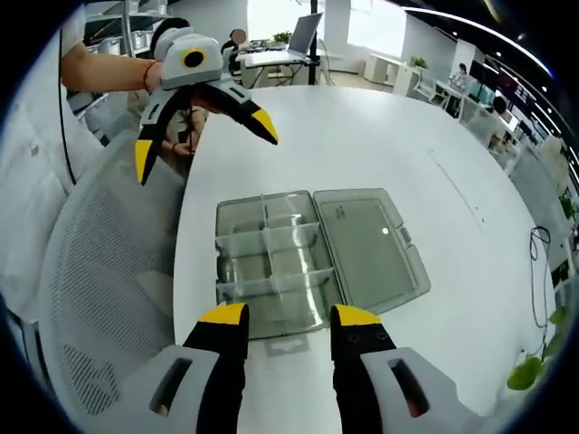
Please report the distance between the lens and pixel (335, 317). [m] 0.097 m
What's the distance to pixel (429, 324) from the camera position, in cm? 17.3 cm
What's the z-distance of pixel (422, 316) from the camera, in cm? 18.1 cm
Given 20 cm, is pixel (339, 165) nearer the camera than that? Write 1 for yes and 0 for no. 0
